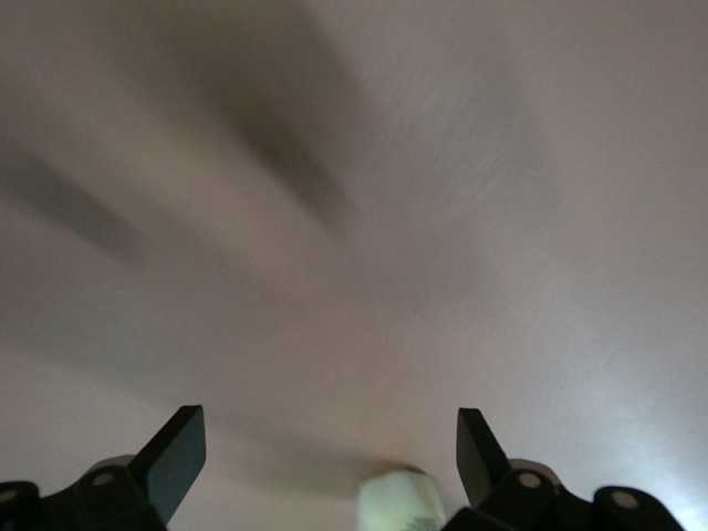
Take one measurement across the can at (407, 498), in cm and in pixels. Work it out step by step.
Real span ≈ 7.1 cm
Edge pixels: (356, 498), (439, 498)
Span in pixels = 439 − 356 = 83 px
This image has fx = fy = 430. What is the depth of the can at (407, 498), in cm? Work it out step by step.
Depth = focal length × real span / span in pixels = 430 × 7.1 / 83 = 36.8 cm
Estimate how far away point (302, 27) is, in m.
0.137
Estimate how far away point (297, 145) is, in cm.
16.2
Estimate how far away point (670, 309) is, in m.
0.274
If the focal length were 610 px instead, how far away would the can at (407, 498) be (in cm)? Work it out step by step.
Depth = focal length × real span / span in pixels = 610 × 7.1 / 83 = 52.2 cm
